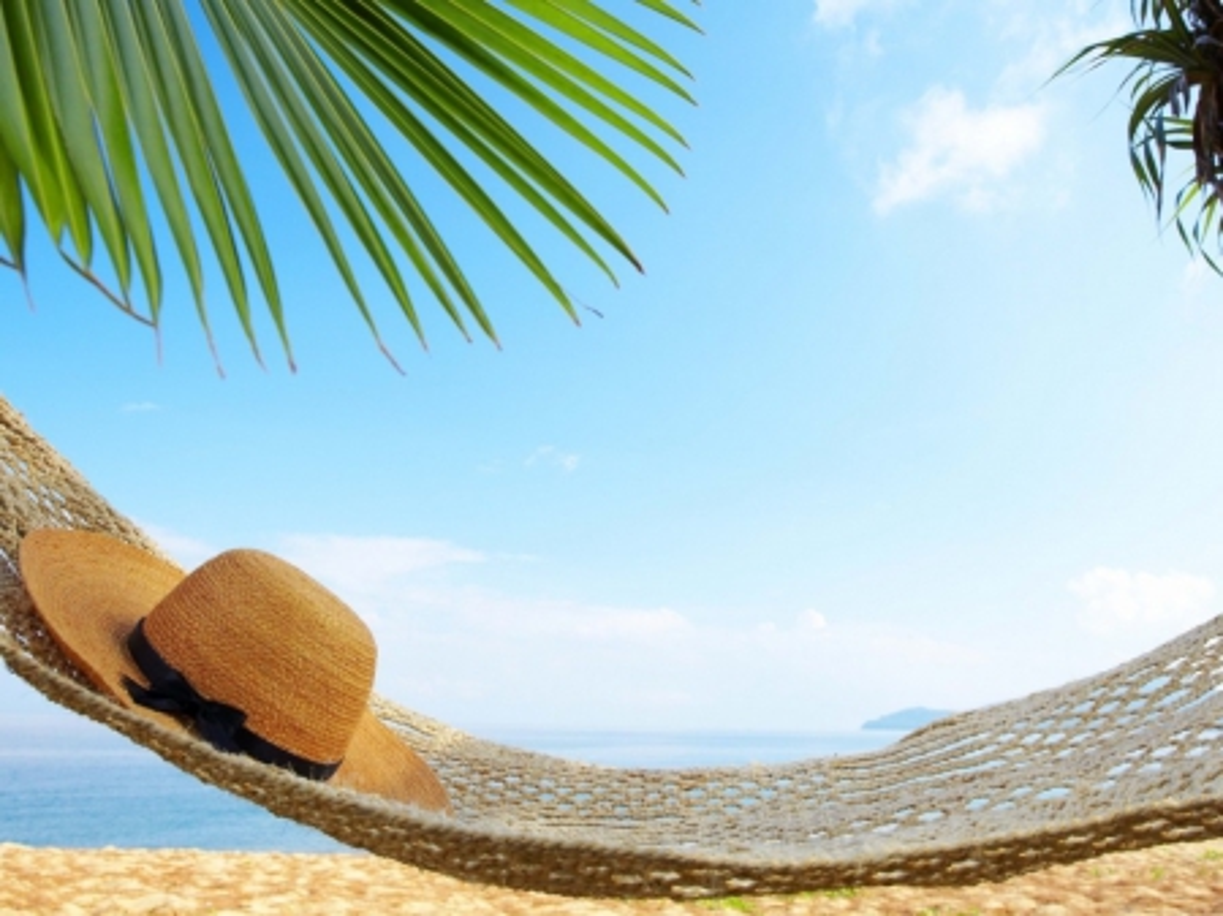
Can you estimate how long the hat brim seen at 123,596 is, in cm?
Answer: 40.1 centimeters
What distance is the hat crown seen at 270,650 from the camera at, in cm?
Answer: 127.6 centimeters
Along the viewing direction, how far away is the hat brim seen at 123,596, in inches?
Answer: 53.2 inches
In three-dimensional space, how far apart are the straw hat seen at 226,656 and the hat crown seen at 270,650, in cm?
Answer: 3.5 centimeters
